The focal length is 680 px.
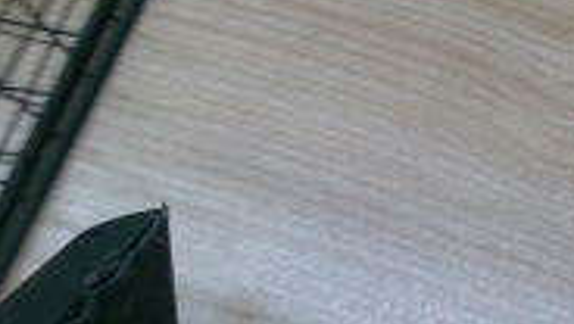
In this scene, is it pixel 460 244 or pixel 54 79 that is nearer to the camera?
pixel 460 244

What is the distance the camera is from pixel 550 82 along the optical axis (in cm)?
12.1

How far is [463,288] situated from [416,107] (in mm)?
35

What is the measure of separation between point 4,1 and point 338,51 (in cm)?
7.1

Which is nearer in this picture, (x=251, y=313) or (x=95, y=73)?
(x=251, y=313)

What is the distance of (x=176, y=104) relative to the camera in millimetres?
134

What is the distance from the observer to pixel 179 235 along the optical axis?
12.4 cm

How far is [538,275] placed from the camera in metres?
0.108

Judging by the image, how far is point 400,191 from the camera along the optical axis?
118mm

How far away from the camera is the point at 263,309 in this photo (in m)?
0.115

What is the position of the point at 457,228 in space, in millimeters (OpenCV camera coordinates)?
(29, 12, 114)

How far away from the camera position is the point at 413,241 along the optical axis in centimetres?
11.5

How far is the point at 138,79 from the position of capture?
0.137m

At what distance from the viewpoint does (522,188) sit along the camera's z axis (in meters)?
0.114

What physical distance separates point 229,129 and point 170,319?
0.048 m

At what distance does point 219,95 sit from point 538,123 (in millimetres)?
60

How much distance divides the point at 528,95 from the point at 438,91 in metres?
0.017

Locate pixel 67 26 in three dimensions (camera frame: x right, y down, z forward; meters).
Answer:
(-0.043, -0.027, 0.145)

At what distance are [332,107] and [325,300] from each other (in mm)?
36

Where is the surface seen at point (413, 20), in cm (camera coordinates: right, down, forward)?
(2.5, -2.7, 13.1)
